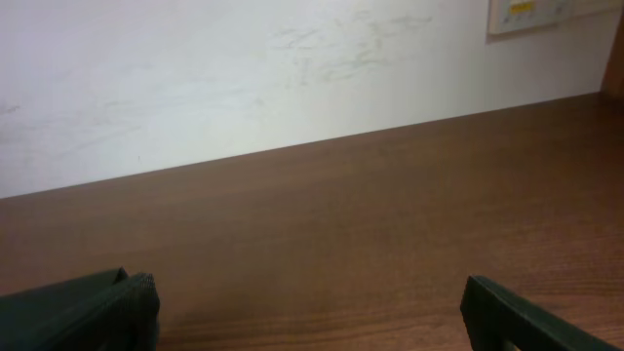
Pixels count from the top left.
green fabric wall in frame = False.
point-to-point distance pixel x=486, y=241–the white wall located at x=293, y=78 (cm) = 41
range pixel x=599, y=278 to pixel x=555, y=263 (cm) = 3
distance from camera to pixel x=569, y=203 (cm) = 35
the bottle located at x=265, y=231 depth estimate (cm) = Not in the image.
